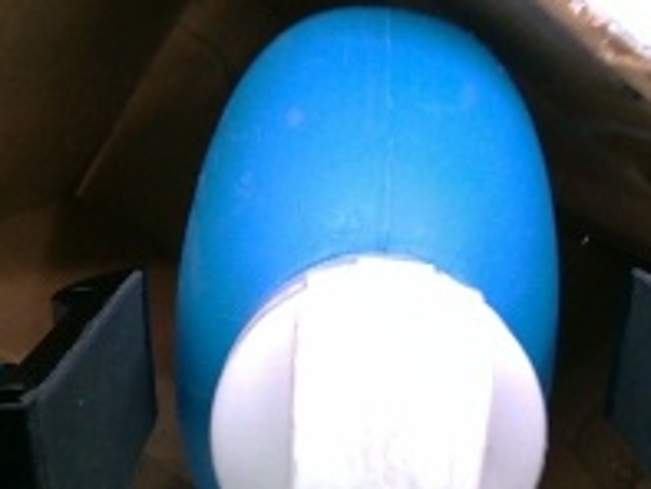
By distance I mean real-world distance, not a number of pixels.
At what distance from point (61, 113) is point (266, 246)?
0.124 meters

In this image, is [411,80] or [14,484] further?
[411,80]

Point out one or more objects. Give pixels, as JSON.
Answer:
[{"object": "white cap", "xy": [388, 421]}]

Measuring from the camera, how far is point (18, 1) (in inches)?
4.68

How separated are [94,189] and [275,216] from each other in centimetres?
18.9

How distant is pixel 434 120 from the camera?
3.85 inches

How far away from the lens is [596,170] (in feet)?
0.474

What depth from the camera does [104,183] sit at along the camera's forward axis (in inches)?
10.07

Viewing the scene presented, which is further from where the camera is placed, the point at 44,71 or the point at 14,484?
the point at 44,71

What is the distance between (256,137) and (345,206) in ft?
0.047

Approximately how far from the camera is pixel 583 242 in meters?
0.237

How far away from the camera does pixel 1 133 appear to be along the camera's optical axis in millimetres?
148

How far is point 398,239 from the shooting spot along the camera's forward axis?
8.9 centimetres

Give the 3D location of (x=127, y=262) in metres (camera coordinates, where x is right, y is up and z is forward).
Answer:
(-0.061, -0.006, 0.222)

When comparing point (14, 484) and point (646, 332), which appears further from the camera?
point (646, 332)

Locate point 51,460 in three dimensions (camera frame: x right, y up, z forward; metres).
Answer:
(-0.027, -0.021, 0.068)

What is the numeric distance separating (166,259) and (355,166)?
0.170 meters

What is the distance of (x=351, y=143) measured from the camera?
0.095 metres
